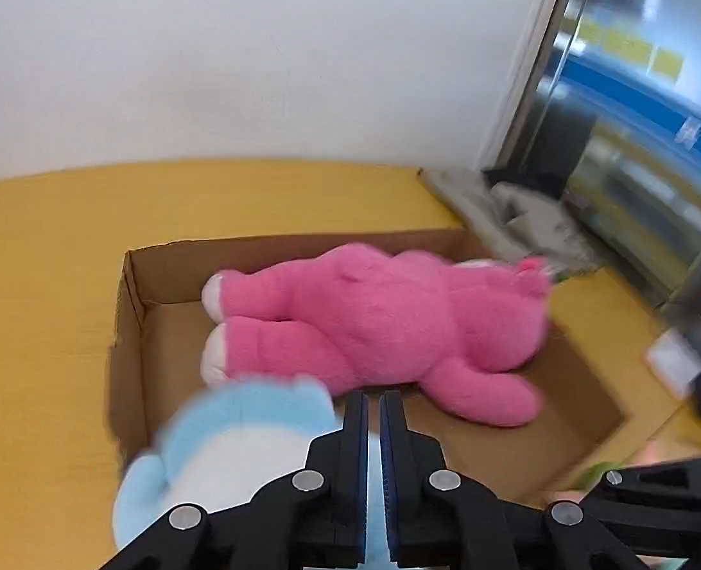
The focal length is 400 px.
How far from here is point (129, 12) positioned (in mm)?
495

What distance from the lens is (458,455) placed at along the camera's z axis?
0.348 m

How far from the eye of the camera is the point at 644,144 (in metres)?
0.677

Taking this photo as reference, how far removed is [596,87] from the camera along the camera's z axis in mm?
761

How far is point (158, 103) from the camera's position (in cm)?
63.6

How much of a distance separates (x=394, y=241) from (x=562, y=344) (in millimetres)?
242

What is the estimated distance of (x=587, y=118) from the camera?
814 mm

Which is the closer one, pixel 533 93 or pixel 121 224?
pixel 121 224

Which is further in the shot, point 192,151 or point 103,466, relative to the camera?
point 192,151

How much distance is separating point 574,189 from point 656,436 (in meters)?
0.695

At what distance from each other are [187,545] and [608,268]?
98.4 cm

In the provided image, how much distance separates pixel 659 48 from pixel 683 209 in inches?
15.12

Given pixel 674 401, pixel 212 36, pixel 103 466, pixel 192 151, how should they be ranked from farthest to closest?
pixel 192 151
pixel 212 36
pixel 674 401
pixel 103 466

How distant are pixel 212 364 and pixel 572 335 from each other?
0.531 m

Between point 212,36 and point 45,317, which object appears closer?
point 45,317

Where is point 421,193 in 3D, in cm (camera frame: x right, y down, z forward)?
(15.4, -20.1, 83.7)

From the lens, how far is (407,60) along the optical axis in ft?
2.501

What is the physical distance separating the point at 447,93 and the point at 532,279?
653 mm

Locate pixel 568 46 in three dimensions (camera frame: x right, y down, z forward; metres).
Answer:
(0.576, -0.650, 0.800)

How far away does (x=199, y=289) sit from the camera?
1.377 feet

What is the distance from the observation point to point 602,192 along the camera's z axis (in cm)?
81.9

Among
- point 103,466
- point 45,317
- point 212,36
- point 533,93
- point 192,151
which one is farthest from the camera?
point 533,93

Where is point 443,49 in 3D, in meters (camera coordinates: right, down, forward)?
(0.205, -0.539, 0.768)
